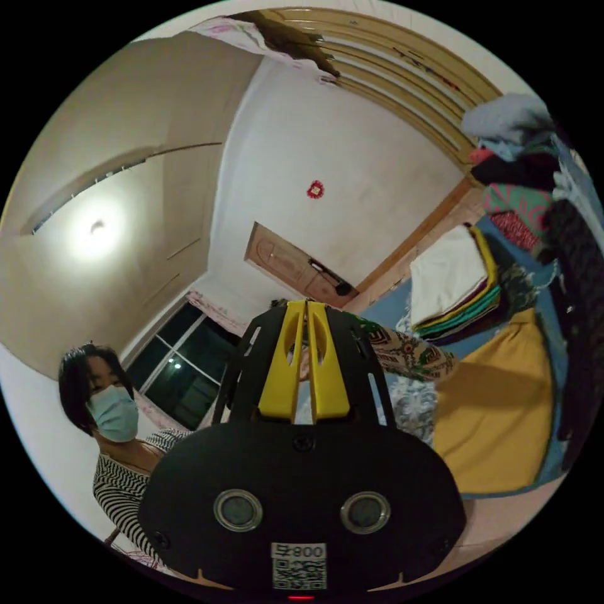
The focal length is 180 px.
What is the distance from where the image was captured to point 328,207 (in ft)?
9.550

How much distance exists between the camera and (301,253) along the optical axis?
3884 millimetres

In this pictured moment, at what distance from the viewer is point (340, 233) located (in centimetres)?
317.6

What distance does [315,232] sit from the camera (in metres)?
3.346

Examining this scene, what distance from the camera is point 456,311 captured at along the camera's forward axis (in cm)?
39.5

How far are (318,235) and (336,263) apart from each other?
694mm

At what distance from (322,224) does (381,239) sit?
115.3 cm

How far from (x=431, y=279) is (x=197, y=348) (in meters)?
5.430

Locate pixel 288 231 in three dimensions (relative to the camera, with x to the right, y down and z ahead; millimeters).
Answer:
(-336, -1615, 3537)

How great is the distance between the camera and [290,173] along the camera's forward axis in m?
2.687

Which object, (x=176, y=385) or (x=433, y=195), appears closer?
(x=433, y=195)

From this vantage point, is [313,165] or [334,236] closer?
[313,165]

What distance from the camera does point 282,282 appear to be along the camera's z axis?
4755mm

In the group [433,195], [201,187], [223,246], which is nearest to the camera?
[433,195]

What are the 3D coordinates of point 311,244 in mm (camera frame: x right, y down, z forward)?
(141, -1320, 3561)

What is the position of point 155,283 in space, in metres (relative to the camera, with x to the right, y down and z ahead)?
(-3.544, -0.574, 3.314)

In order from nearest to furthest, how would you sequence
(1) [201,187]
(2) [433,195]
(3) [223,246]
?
(2) [433,195] → (1) [201,187] → (3) [223,246]

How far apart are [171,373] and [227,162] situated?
531.9 cm

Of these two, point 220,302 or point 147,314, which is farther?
point 220,302

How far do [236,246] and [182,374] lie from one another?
12.338 feet

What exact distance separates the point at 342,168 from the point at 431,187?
149.8 cm

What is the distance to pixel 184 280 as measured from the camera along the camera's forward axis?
444.8 centimetres

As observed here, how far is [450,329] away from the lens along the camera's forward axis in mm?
462
